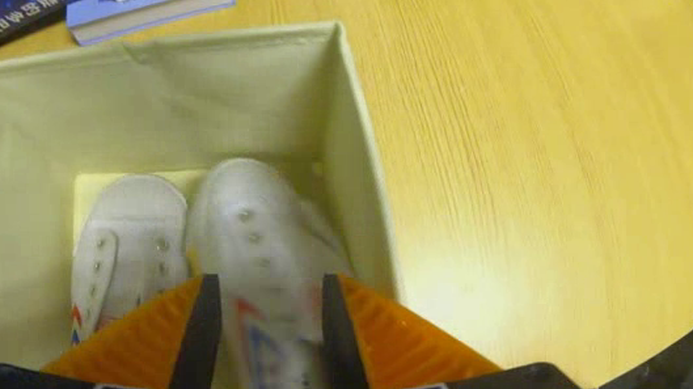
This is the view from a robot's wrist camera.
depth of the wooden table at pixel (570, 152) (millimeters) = 367
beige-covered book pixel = Beige-covered book not found
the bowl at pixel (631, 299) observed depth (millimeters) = Can't see any bowl
